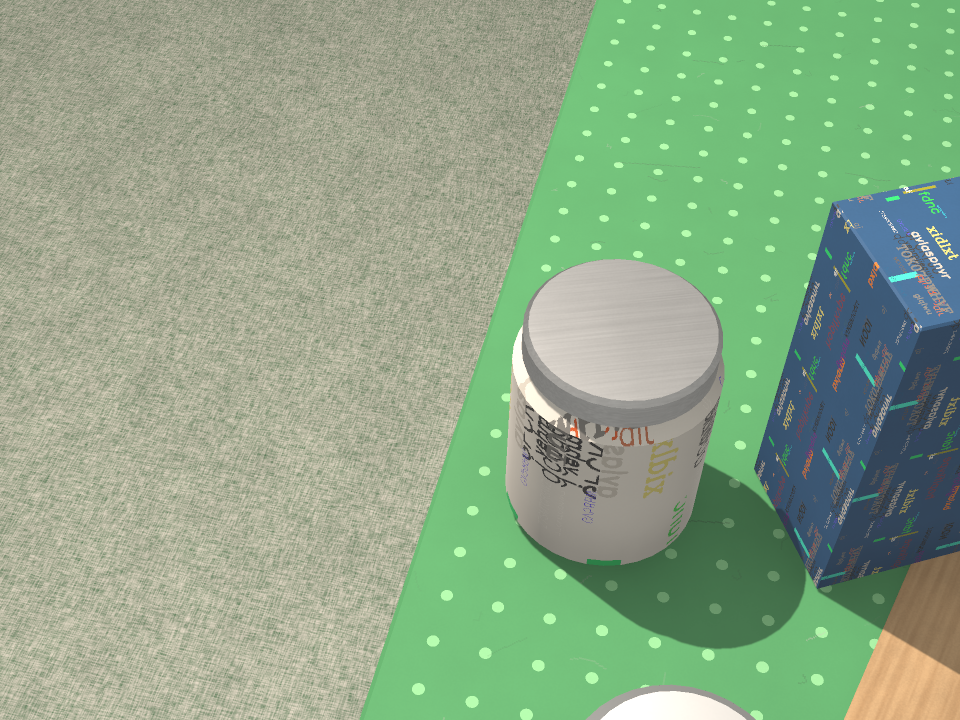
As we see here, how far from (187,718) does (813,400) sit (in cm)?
108.5

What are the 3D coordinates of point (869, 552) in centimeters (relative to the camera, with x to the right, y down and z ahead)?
(15.6, 7.7, 53.5)

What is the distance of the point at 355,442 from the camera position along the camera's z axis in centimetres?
167.6

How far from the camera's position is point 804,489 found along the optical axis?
53.8cm

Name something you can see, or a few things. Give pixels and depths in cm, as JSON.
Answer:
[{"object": "jar", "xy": [611, 410], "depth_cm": 47.5}]

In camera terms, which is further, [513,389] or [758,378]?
[758,378]

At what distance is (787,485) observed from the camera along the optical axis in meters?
0.553

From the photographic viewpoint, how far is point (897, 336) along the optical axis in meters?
0.441

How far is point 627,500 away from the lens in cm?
51.1

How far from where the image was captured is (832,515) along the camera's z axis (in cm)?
51.8

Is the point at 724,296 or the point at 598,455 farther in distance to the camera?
the point at 724,296

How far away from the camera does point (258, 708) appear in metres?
1.442

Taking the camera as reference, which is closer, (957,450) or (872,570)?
(957,450)

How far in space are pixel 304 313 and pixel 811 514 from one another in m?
1.339

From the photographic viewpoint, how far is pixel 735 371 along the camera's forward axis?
0.623 meters

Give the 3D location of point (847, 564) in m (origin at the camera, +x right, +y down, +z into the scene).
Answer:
(0.147, 0.082, 0.537)

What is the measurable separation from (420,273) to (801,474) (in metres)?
1.359

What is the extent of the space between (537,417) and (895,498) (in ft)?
0.459
